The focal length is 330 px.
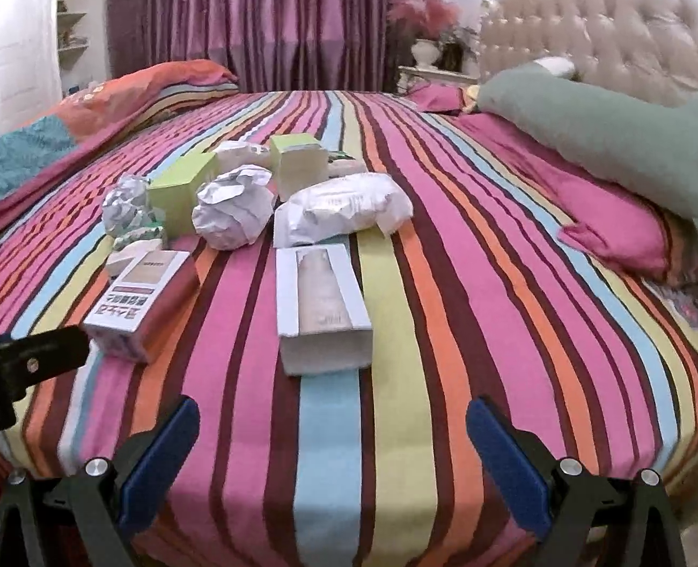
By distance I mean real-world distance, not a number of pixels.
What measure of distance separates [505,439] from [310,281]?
0.439 ft

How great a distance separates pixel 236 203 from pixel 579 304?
29.2cm

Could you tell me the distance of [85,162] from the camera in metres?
0.526

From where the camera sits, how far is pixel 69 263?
24.9 cm

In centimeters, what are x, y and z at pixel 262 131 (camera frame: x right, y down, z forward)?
(-17.2, -31.3, 60.4)

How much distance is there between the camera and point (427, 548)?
0.426 feet

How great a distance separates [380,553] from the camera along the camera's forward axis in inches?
5.11

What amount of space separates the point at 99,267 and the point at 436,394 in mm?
301

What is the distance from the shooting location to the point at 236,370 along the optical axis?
173mm

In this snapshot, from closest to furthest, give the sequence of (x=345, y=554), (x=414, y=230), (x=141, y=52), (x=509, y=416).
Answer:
(x=345, y=554) < (x=509, y=416) < (x=414, y=230) < (x=141, y=52)

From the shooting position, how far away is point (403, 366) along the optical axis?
0.181 m

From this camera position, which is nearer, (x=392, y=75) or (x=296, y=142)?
(x=296, y=142)

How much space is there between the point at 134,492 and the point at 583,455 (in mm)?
213

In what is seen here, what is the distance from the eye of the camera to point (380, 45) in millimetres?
2231

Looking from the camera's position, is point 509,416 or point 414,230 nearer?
point 509,416

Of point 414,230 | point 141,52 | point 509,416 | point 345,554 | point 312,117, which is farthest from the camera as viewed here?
point 141,52

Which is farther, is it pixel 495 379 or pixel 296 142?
pixel 296 142

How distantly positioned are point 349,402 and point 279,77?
2.899 metres

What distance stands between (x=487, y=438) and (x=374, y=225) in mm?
238

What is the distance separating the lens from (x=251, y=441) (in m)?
0.146

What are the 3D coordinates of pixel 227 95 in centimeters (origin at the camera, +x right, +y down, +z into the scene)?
(-54.7, -88.2, 127.4)

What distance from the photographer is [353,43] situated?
2.214 m

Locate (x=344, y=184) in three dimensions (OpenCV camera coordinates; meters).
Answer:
(-0.003, -0.090, 0.290)
